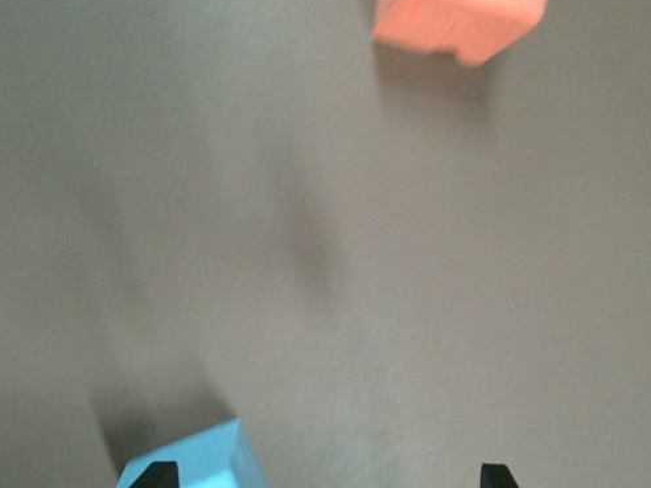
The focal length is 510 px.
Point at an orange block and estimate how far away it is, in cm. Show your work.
Position in the image: (468, 19)
Edges: (375, 23), (538, 23)
Size in pixels = 538 − 375 = 163 px
Real size ≈ 7.4 cm
Distance from the camera = focal length × real size ÷ size in pixels = 510 × 7.4 ÷ 163 = 23.2 cm
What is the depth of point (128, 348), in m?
0.25
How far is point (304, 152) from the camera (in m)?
0.26
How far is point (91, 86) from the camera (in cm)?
23.0
